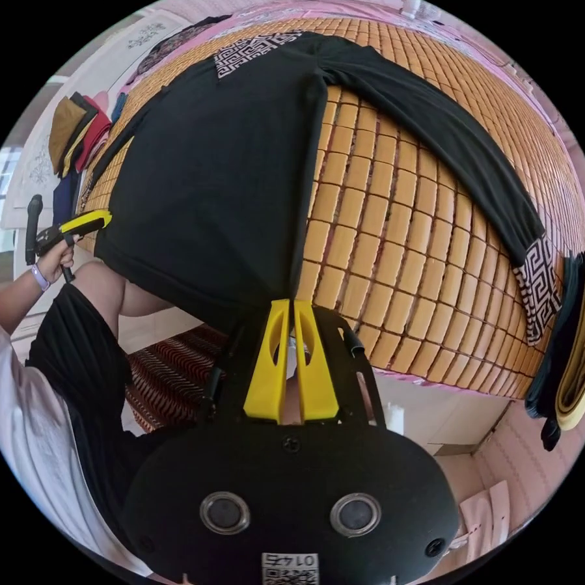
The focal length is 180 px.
<question>Tell me the distance from the viewpoint to the point at column 366, row 159. Answer in centimeters. Roughly is fine.</question>
<answer>15</answer>
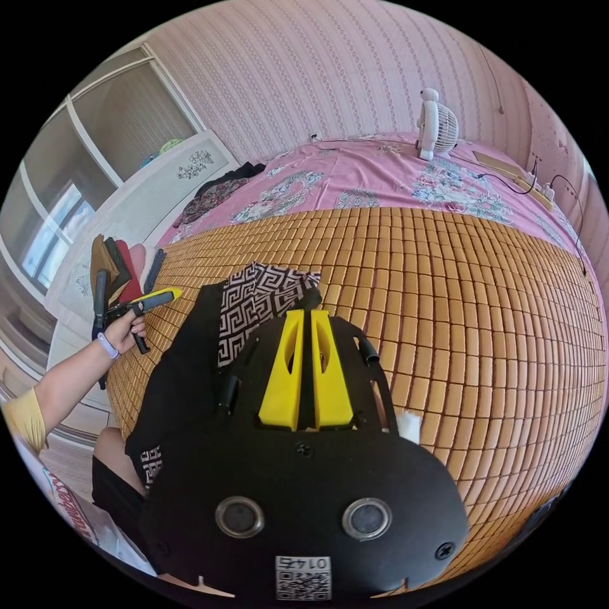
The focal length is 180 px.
<question>Tell me the distance from the viewpoint to the point at column 415, row 219. Answer in centimeters. Roughly is fine.</question>
<answer>30</answer>
